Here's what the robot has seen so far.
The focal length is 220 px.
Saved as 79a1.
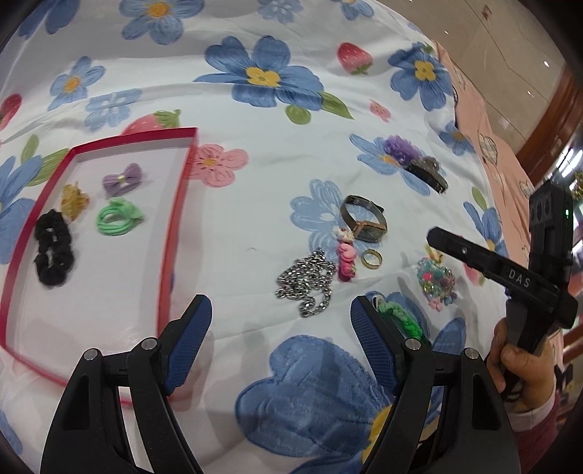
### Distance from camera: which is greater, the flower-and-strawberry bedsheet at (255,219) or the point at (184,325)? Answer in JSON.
{"result": "flower-and-strawberry bedsheet at (255,219)"}

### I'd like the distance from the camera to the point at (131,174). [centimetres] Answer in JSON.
{"result_cm": 19.9}

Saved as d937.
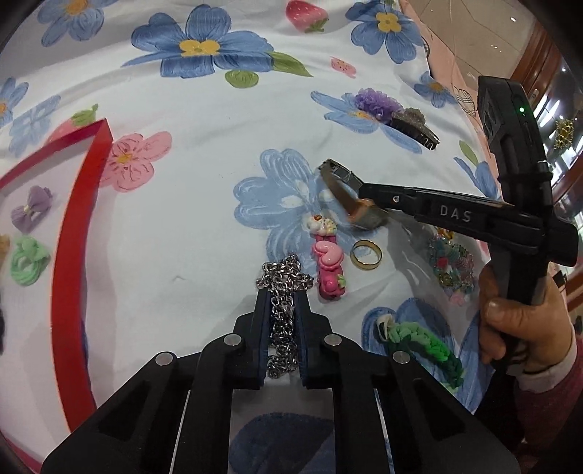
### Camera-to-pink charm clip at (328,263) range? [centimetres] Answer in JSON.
{"result_cm": 13.5}

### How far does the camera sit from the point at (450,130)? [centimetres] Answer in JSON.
{"result_cm": 38.9}

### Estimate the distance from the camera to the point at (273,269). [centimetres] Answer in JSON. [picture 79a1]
{"result_cm": 19.4}

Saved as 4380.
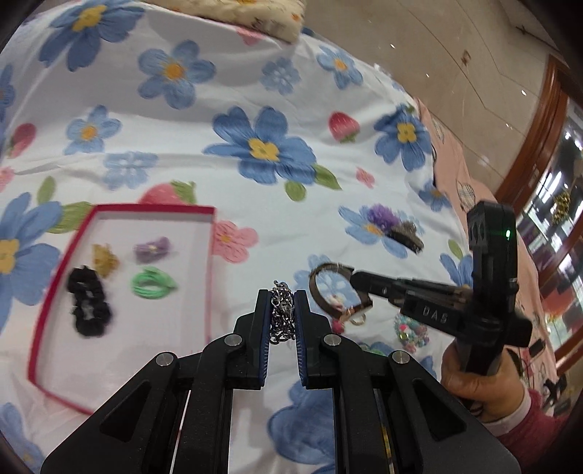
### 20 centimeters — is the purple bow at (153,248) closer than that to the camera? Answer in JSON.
{"result": false}

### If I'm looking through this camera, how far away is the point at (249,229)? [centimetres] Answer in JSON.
{"result_cm": 34.1}

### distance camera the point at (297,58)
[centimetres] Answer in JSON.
{"result_cm": 46.2}

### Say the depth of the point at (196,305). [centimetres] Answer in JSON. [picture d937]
{"result_cm": 11.3}

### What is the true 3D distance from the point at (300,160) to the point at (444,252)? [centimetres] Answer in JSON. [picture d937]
{"result_cm": 15.9}

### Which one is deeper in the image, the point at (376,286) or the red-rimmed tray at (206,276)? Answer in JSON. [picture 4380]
{"result": "red-rimmed tray at (206,276)"}

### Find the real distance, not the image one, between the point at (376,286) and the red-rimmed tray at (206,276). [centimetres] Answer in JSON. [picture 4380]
{"result_cm": 19.4}

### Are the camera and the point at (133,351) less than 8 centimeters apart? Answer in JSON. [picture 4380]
{"result": false}

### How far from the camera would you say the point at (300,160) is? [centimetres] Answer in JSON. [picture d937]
{"result_cm": 18.6}

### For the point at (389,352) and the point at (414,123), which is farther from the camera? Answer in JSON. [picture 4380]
{"result": "point at (414,123)"}

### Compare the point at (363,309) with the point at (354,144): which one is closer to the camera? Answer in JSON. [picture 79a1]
{"result": "point at (363,309)"}

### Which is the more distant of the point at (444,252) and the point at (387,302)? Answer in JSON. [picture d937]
{"result": "point at (444,252)"}

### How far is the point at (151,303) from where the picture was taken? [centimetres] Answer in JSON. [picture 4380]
{"result_cm": 21.9}

